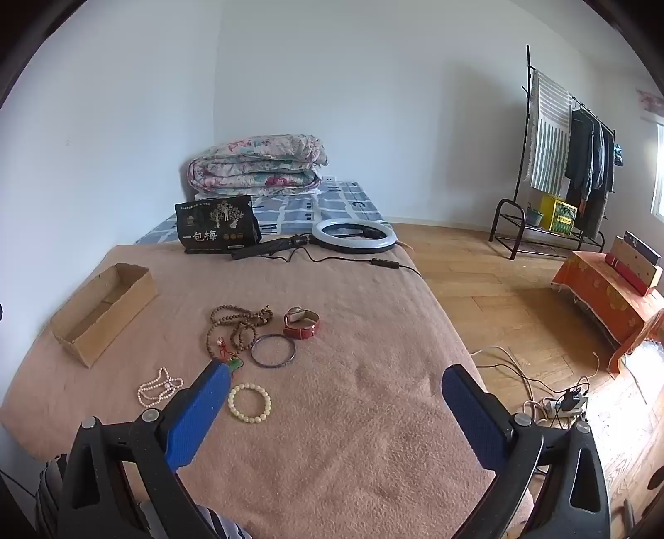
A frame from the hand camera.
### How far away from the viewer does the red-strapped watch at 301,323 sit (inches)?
17.0 in.

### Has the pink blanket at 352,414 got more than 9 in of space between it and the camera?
Yes.

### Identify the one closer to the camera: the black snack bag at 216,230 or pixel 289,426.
Pixel 289,426.

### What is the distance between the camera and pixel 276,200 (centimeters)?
118.0 cm.

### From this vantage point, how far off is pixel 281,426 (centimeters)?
27.8 cm.

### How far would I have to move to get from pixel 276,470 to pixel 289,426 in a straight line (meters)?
0.062 m.

